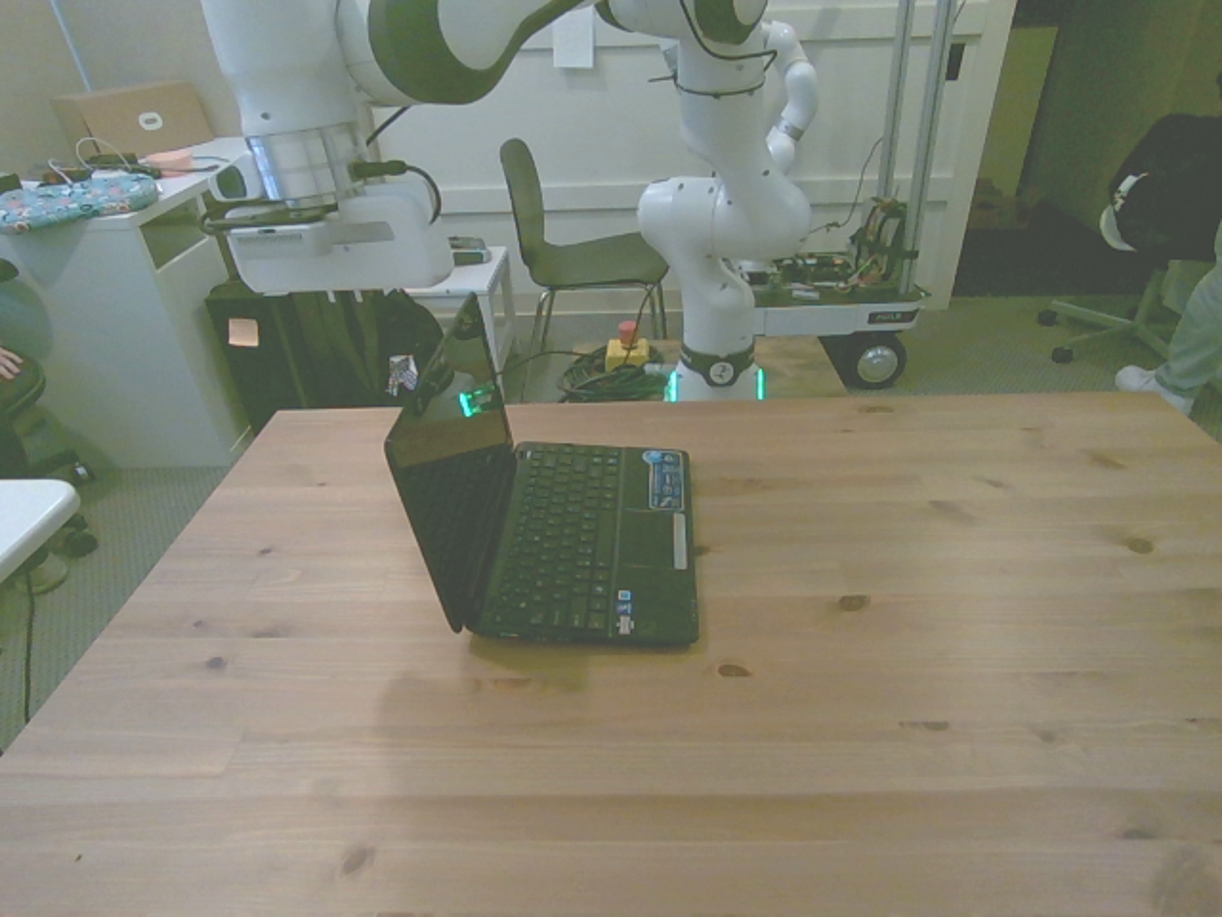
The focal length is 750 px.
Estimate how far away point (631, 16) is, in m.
0.844
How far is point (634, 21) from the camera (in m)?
0.849
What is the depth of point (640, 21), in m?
0.843
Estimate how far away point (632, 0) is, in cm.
82.4
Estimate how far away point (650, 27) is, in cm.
84.4
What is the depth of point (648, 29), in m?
0.851
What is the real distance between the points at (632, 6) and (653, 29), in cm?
3.3
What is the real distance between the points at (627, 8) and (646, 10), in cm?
2.9
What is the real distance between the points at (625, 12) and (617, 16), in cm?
1.8
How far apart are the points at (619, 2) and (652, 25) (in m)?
0.045
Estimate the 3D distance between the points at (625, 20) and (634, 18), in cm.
2.0
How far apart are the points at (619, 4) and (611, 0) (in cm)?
1.2
